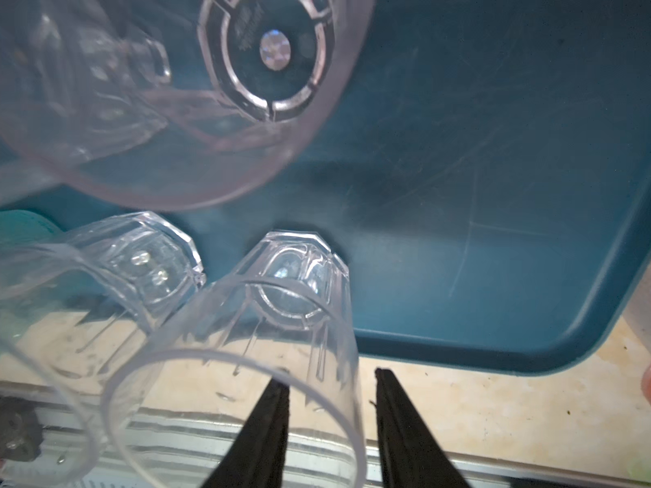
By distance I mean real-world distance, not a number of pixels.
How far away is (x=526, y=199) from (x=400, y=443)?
0.128 m

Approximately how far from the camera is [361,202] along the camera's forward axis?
0.146 m

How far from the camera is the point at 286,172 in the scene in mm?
144

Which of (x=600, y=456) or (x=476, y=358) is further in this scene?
(x=600, y=456)

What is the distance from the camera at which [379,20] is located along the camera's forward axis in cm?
11.7

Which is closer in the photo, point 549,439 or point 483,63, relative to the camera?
point 483,63

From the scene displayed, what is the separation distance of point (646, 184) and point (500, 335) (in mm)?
99

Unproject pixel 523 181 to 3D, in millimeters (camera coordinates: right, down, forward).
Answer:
(99, -29, 134)

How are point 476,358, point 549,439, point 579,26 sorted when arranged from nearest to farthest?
1. point 579,26
2. point 476,358
3. point 549,439

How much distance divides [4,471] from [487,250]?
1.458 feet

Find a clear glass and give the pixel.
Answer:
[274,321]

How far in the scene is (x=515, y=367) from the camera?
0.551 ft

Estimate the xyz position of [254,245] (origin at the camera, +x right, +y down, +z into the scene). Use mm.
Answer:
(-42, 1, 162)

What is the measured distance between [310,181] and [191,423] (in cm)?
20.2

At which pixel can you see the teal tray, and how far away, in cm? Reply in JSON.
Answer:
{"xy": [486, 169], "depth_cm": 13.4}

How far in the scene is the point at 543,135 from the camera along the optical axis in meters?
0.126

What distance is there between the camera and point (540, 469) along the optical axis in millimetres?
223

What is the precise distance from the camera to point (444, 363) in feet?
0.554

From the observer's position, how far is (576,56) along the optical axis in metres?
0.114
